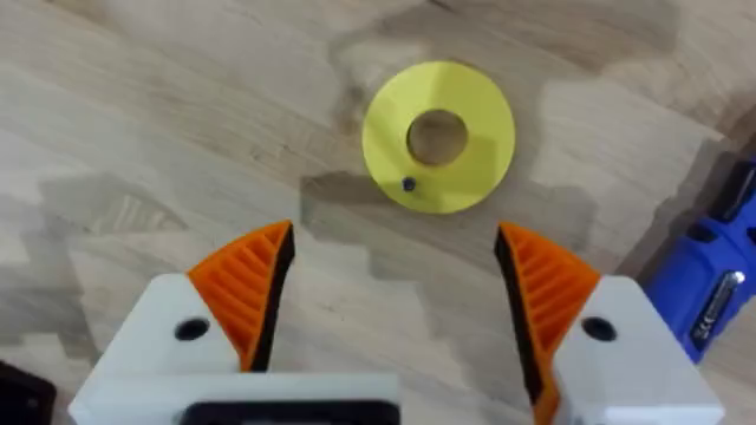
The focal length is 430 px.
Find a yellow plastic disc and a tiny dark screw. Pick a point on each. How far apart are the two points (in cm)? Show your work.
Yellow plastic disc: pixel (440, 135), depth: about 26.4 cm
Tiny dark screw: pixel (409, 184), depth: about 26.2 cm
Gap across the image: about 3.6 cm
Depth gap = 26.4 - 26.2 = 0.2 cm
Distance = sqrt(gap across the image^2 + depth gap^2) = sqrt(3.6^2 + 0.2^2) = 3.6 cm
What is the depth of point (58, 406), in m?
0.363
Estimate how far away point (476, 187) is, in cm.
26.0
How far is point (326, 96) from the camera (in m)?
0.265
